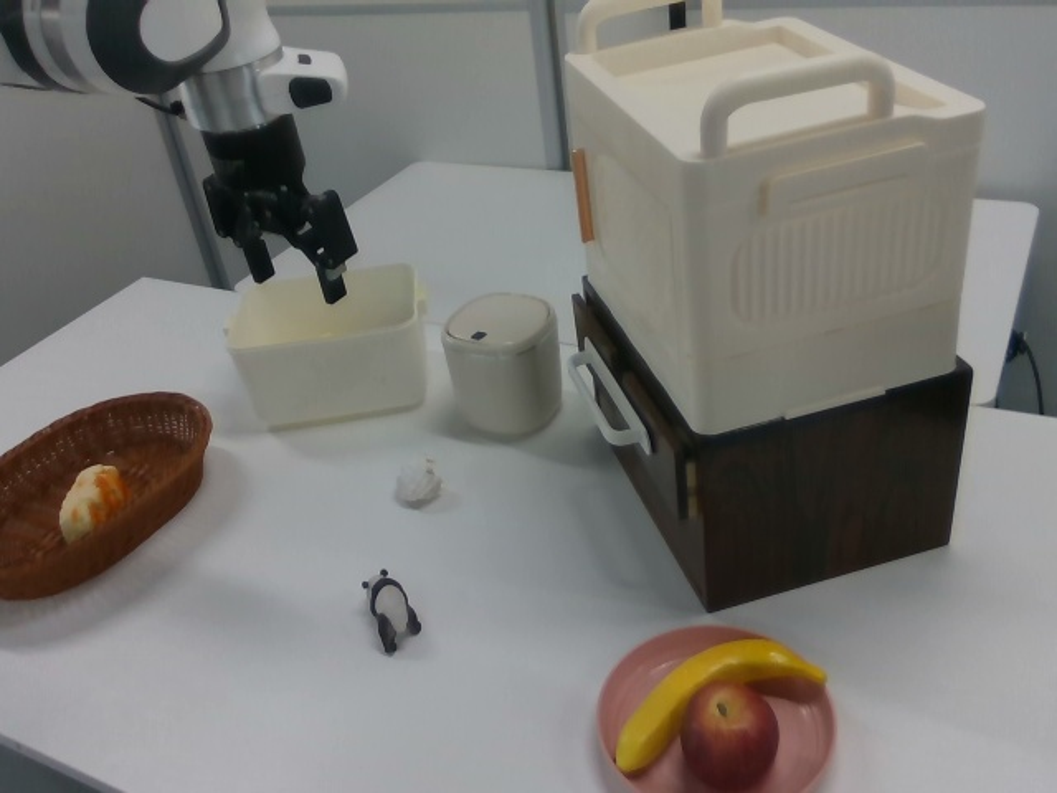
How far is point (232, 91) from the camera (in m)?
0.76
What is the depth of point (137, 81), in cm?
67.8
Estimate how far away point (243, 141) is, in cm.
79.2
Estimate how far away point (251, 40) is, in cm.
75.4
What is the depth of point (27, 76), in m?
0.71
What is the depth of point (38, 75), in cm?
70.2
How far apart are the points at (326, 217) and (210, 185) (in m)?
0.13
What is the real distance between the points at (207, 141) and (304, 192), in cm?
8.6
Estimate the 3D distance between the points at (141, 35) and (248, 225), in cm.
23.5
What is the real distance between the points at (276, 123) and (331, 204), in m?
0.08
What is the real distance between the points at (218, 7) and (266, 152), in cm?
12.7
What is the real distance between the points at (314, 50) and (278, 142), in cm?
8.5
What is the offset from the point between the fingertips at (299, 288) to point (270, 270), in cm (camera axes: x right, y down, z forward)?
-3.3, -1.9, 2.2
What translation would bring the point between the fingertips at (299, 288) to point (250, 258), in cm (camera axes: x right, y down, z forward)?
-4.5, -2.7, -0.1
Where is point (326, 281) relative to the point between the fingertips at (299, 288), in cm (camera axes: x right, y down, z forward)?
3.3, -0.1, -4.5
